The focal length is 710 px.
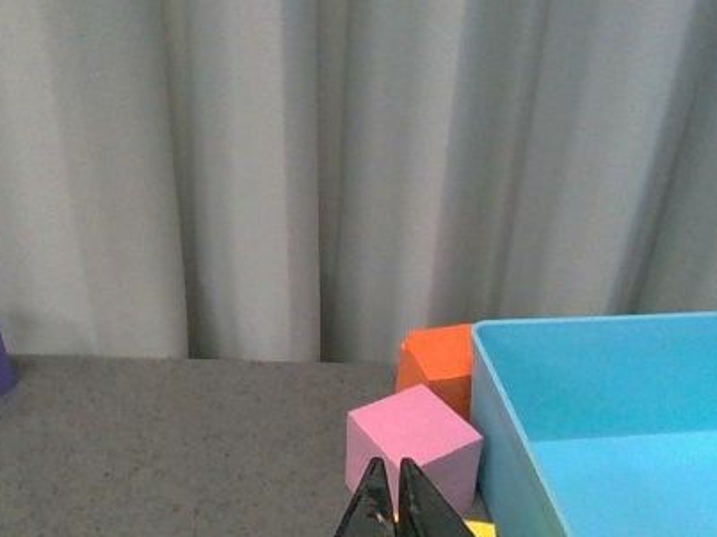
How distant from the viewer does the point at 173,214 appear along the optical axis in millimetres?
537

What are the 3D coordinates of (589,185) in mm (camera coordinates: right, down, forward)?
(173, -61, 547)

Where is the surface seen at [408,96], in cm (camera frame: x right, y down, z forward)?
(3.5, -12.3, 52.4)

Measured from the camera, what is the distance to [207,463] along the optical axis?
1.560 ft

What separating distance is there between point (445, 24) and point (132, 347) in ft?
1.14

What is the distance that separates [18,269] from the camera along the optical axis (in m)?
0.56

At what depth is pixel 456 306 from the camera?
2.007 ft

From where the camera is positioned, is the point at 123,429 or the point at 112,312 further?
the point at 112,312

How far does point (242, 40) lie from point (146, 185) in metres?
0.13

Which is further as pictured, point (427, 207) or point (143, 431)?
point (427, 207)

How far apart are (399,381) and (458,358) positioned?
0.06m

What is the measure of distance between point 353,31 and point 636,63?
0.19m

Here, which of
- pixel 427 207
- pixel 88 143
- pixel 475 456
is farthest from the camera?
pixel 427 207

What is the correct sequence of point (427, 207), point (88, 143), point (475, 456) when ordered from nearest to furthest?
point (475, 456)
point (88, 143)
point (427, 207)

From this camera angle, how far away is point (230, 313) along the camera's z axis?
588mm

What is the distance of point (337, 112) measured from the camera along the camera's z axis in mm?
537

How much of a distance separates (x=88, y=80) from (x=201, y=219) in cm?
13.5

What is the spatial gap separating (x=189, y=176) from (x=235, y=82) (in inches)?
3.52

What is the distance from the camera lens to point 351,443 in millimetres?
436

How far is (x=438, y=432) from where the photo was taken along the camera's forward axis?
41.7 centimetres

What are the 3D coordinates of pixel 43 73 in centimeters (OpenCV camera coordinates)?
(-20.9, -12.9, 46.6)

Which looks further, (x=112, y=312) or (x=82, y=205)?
(x=112, y=312)

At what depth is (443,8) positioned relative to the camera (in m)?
0.48
